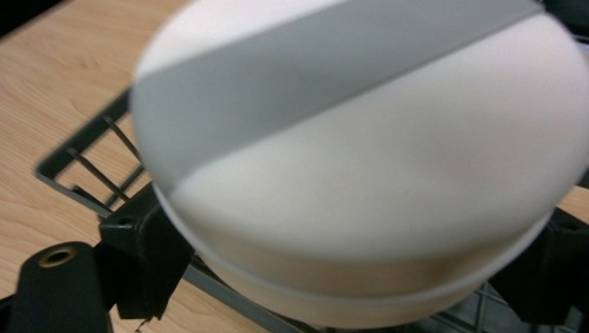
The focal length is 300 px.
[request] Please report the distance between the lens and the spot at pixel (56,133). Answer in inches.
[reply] Approximately 10.8 inches
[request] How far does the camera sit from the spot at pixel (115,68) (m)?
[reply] Approximately 0.324 metres
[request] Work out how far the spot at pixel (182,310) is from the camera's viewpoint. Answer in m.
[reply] Approximately 0.182 metres
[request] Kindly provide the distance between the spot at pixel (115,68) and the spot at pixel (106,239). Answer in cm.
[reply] Approximately 32.6 centimetres
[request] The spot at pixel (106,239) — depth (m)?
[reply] Approximately 0.063 metres
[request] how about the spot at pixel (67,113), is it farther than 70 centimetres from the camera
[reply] No
